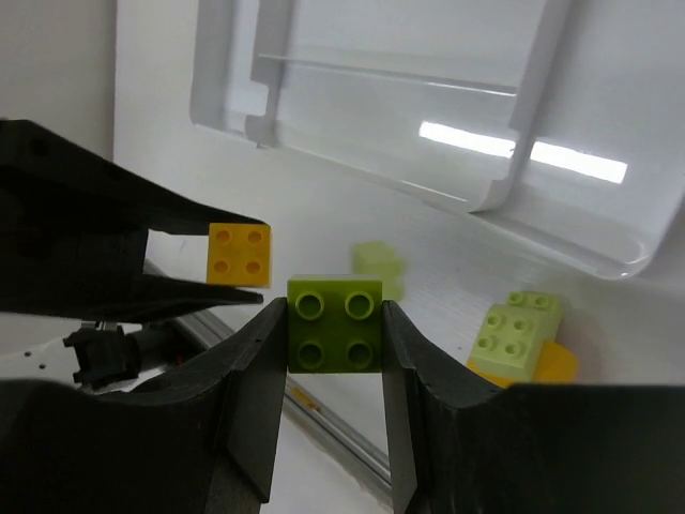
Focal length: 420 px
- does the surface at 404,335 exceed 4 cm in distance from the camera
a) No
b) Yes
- b
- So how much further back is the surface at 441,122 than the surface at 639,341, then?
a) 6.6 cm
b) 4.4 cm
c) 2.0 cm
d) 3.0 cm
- a
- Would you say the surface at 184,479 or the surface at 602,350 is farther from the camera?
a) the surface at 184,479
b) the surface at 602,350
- b
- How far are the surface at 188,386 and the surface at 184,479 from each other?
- 1.6 cm
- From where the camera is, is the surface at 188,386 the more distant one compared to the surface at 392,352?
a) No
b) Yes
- a
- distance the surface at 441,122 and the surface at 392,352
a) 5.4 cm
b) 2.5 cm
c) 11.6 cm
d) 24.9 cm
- d
